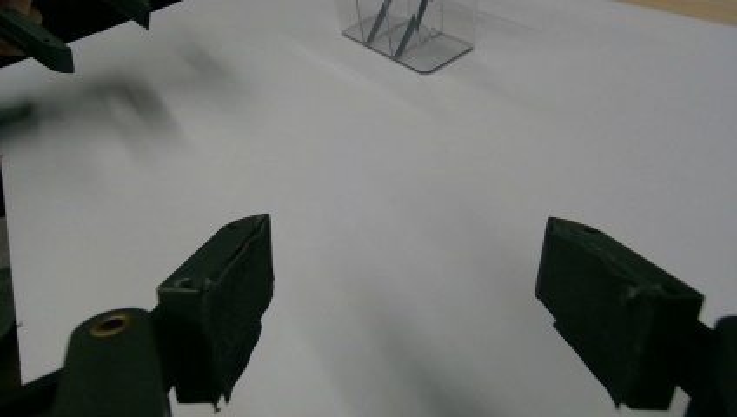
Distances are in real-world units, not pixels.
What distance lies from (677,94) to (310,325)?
0.27 m

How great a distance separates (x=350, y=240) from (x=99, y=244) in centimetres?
16.7

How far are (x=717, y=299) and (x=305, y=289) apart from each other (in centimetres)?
18.3

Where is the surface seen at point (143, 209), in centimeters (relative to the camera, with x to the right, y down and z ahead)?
(-15.4, 0.1, 25.8)

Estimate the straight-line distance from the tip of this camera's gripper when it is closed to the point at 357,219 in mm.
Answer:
108

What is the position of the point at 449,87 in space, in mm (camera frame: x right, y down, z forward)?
(61, -91, 285)

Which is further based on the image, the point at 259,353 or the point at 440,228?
the point at 440,228

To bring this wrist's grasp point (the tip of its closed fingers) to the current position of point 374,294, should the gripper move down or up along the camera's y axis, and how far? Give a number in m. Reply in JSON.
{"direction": "down", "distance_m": 0.036}

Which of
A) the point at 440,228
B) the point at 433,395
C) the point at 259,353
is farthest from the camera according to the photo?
the point at 440,228

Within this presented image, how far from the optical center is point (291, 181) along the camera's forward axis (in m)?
0.25

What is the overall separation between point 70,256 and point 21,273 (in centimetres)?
3.0

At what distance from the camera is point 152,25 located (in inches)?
18.87

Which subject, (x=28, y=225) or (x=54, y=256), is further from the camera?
(x=28, y=225)

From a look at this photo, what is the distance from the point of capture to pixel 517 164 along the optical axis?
0.23m

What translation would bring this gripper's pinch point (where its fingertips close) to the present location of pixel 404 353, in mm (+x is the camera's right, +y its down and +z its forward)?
(7, 57, 54)

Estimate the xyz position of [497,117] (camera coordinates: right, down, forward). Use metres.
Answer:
(0.088, -0.062, 0.255)

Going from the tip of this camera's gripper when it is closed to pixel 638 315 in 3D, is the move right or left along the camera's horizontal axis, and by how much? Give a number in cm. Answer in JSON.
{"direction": "right", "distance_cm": 3.9}

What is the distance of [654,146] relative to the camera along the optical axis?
0.707 ft

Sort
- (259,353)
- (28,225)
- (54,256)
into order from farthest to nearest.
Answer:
(28,225), (54,256), (259,353)

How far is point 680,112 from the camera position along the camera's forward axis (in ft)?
0.75

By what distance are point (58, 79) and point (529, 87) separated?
0.48 m

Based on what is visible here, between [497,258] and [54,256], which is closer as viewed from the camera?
[497,258]

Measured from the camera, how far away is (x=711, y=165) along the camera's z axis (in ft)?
0.66

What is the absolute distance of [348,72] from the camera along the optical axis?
0.33 m

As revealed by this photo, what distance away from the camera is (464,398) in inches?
5.92

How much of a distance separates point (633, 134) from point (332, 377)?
219mm

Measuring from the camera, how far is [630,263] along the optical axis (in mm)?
73
